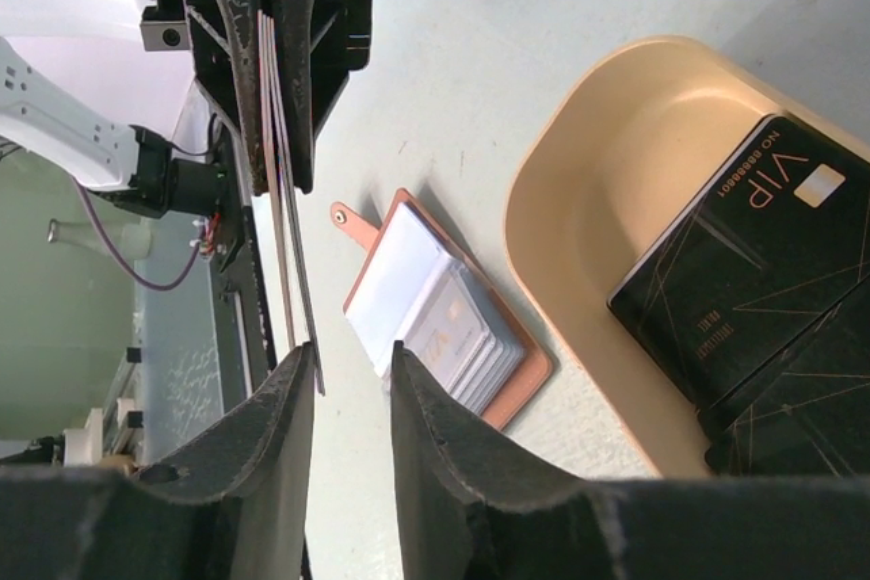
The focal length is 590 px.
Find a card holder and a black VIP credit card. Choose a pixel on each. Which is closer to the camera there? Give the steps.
Card holder: pixel (531, 374), depth ≈ 27.5 cm
Black VIP credit card: pixel (798, 218), depth ≈ 17.6 cm
Comparison: 17.6 < 27.5
Answer: black VIP credit card
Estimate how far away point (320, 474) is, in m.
0.450
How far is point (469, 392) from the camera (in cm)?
29.1
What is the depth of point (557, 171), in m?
0.242
